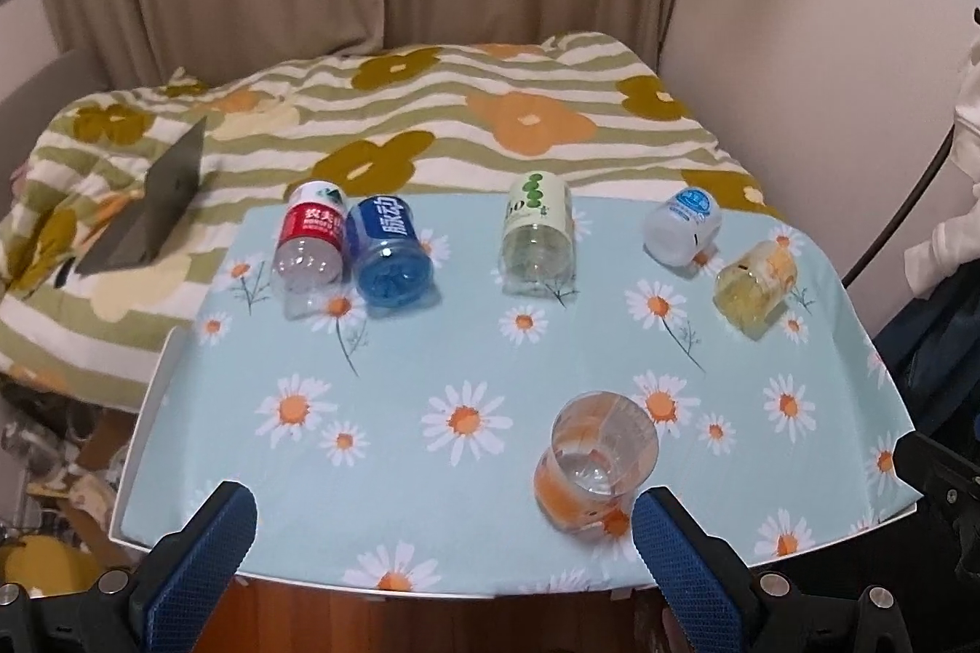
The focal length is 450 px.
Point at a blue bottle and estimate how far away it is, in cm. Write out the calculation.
Position in the image: (391, 263)
Edge pixels: (351, 265), (417, 239)
Apparent size = sqrt((417 - 351)**2 + (265 - 239)**2) = 71 px
True size ~ 5.6 cm
Distance = focal length * true size / apparent size = 450 * 5.6 / 71 = 35.5 cm
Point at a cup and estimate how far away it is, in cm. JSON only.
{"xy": [601, 454], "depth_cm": 29.4}
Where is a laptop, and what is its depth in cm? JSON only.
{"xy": [132, 241], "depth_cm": 75.1}
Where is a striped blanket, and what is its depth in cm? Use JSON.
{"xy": [431, 119], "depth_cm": 84.1}
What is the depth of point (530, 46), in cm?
119.3
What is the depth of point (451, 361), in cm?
35.3
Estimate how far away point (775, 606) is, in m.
0.055
